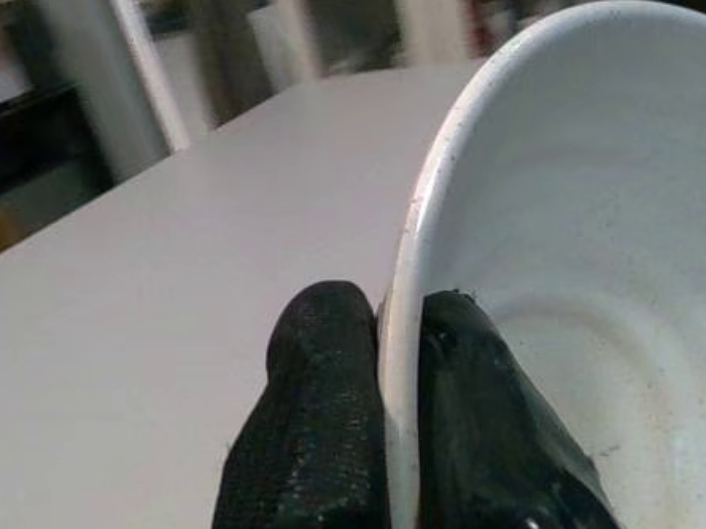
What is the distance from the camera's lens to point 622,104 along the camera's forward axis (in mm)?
118

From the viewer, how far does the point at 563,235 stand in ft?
0.432

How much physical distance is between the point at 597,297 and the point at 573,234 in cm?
1.6

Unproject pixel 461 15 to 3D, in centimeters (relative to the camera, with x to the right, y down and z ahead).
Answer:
(18.2, -41.8, 108.9)

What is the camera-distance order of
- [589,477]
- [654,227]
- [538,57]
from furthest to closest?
[654,227]
[538,57]
[589,477]

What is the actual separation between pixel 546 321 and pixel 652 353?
0.026 metres

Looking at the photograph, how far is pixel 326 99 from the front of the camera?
78.7cm

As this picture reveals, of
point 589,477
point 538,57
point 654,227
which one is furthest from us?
point 654,227

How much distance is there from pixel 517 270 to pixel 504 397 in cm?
6.7

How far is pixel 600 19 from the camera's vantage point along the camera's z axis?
0.314ft

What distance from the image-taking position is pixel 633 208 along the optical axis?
0.134m

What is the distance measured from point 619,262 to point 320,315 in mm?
85

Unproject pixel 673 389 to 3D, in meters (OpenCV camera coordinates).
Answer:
(0.069, 0.027, 0.141)

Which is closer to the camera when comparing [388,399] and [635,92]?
[388,399]

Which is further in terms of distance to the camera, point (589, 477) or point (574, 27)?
point (574, 27)

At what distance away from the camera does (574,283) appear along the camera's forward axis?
0.448 feet

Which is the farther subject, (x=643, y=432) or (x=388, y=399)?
(x=643, y=432)

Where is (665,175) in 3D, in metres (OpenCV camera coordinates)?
(0.063, -0.018, 0.132)

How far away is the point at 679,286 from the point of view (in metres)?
0.140

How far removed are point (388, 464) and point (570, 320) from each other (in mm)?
83

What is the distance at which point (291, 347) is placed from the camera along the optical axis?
2.91 inches

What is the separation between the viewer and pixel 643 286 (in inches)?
5.50
